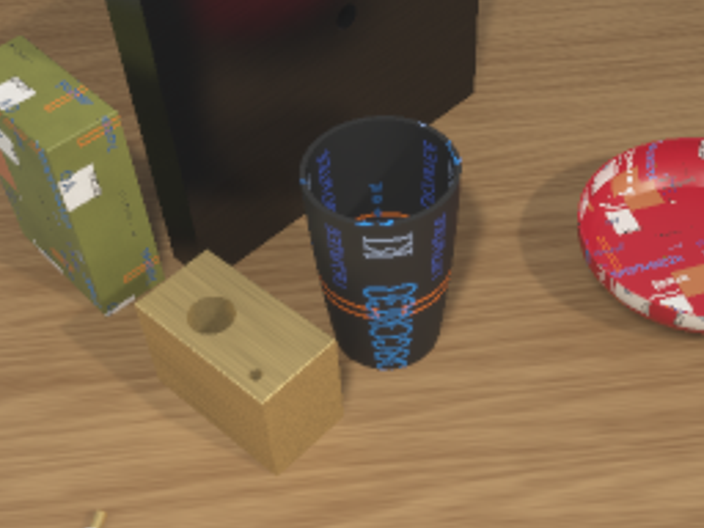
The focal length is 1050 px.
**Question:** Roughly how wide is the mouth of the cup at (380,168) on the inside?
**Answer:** 64 mm

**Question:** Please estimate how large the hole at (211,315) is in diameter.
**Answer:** 23 mm

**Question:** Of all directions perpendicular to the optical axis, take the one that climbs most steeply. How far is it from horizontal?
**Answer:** 43 deg

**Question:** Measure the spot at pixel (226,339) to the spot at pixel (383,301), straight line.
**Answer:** 72 mm

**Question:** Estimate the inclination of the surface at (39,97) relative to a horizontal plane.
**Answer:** 0 deg

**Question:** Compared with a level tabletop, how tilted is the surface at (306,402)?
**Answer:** 90 deg

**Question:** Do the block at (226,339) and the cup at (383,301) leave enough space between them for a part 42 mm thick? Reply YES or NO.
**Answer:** NO

